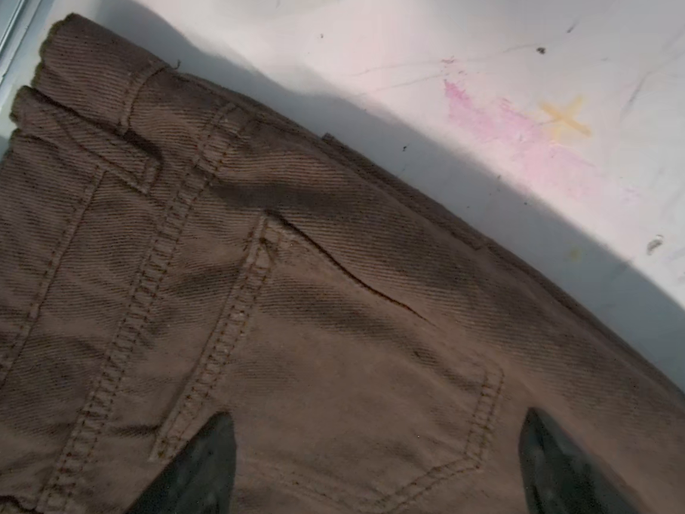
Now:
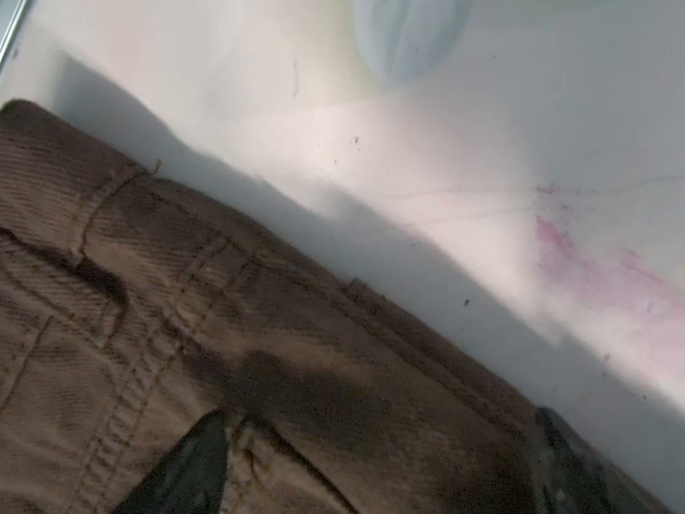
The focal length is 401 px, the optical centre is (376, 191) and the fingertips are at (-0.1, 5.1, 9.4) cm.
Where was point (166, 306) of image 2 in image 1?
[194, 155]
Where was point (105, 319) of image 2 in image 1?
[148, 170]
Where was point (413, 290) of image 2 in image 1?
[368, 141]
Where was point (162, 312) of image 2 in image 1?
[191, 161]
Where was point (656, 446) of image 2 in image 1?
[537, 238]
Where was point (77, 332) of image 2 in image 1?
[125, 185]
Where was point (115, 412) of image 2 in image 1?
[156, 245]
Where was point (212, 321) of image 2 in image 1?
[231, 155]
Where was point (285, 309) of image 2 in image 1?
[281, 142]
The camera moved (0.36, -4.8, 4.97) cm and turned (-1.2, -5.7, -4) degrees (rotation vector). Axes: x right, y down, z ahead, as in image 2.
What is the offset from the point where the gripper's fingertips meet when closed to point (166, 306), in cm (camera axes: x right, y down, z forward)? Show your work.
Match in image 1: (194, 155)
Lens distortion: small
Corrected for the turn = (194, 155) rotated by (1.2, 5.7, 4) degrees = (243, 137)
Shift in y = 137 − 306 = -169 px
Pixels from centre = 137 − 191 = -54 px
Depth = (focal length × move down − pixels from centre × move ahead) ÷ shift = (401 × (-4.8) − (-54) × 4.97) ÷ (-169) = (-1924.8 − (-268.38)) ÷ (-169) = -1656.42 ÷ (-169) = 9.8 cm
Right of the camera ≈ -5.1 cm
Down from the camera ≈ 2.6 cm
Offset = (right, down, depth) − fingertips = (-5.1, 2.6, 9.8) − (-0.1, 5.1, 9.4) = (-5.0, -2.5, 0.4) cm
If I closed now, would that point be between the fingertips? no
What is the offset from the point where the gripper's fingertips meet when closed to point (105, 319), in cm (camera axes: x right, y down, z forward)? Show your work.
Match in image 1: (148, 170)
Lens distortion: small
Corrected for the turn = (148, 170) rotated by (1.2, 5.7, 4) degrees = (200, 149)
Shift in y = 149 − 319 = -170 px
Pixels from centre = 149 − 191 = -42 px
Depth = (focal length × move down − pixels from centre × move ahead) ÷ shift = (401 × (-4.8) − (-42) × 4.97) ÷ (-170) = (-1924.8 − (-208.74)) ÷ (-170) = -1716.06 ÷ (-170) = 10.1 cm
Right of the camera ≈ -6.8 cm
Down from the camera ≈ 3.0 cm
Offset = (right, down, depth) − fingertips = (-6.8, 3.0, 10.1) − (-0.1, 5.1, 9.4) = (-6.7, -2.1, 0.7) cm
If I closed now, would that point be between the fingertips? no
